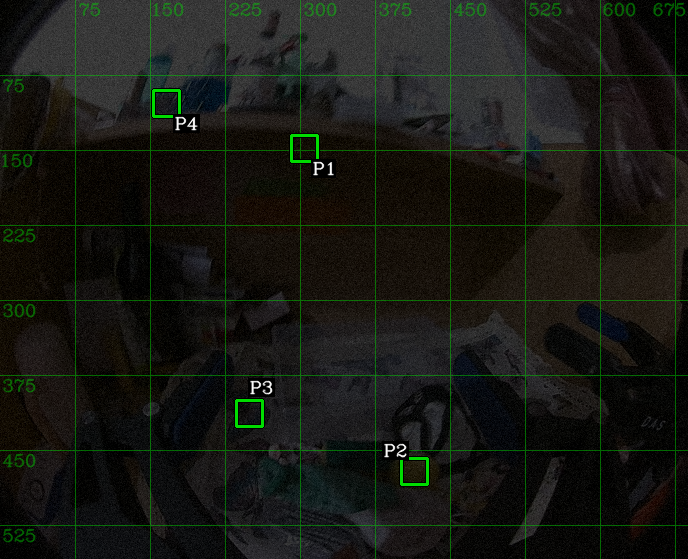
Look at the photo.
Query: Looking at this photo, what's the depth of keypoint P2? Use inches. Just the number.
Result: 7.7
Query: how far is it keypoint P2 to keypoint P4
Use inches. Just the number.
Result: 18.3
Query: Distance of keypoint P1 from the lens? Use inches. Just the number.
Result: 12.0
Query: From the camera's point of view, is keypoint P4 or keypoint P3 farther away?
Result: keypoint P3
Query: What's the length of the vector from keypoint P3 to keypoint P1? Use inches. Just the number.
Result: 13.7
